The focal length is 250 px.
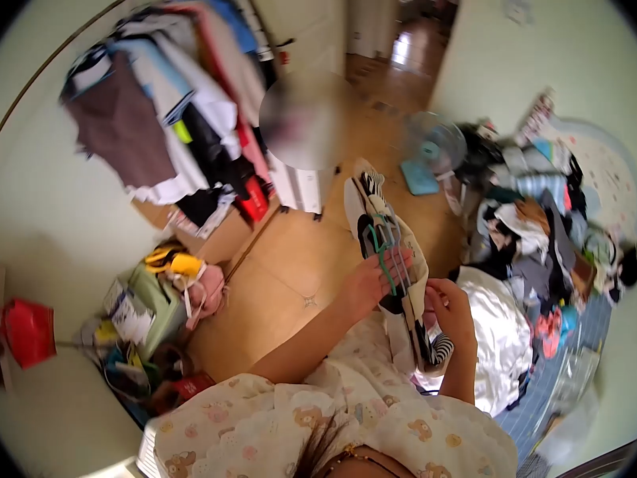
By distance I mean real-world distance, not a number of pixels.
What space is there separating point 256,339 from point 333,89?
1715 millimetres

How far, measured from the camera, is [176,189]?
881mm

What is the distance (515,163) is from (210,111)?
1.540 meters

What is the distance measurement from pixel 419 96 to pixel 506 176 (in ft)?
4.269

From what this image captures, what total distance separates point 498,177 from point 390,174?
32.27 inches

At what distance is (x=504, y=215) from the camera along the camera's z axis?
3.213 ft

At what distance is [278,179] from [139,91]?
887mm

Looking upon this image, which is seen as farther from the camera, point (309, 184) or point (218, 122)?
point (309, 184)

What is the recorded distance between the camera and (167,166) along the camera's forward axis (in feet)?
2.525

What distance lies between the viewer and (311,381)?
0.391 metres

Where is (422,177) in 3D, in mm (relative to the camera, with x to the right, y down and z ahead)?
(757, -448, 1644)

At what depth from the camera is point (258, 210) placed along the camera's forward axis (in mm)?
1549

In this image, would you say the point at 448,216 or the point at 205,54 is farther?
the point at 448,216

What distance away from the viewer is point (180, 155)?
744 millimetres

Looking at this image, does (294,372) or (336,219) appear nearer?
(294,372)

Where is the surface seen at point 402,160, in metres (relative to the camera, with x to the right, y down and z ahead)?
(0.636, -0.596, 1.723)

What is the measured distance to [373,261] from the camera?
41.5 cm

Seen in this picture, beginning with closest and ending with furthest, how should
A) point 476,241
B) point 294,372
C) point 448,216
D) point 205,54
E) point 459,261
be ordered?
1. point 294,372
2. point 205,54
3. point 476,241
4. point 459,261
5. point 448,216

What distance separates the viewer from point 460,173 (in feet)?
4.377

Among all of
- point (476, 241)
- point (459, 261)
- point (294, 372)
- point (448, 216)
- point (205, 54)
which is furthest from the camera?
point (448, 216)

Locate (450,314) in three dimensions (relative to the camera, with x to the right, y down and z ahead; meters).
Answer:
(0.220, 0.125, 0.353)

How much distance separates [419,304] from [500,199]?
3.614 feet

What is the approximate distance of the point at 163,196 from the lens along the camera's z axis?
0.888m
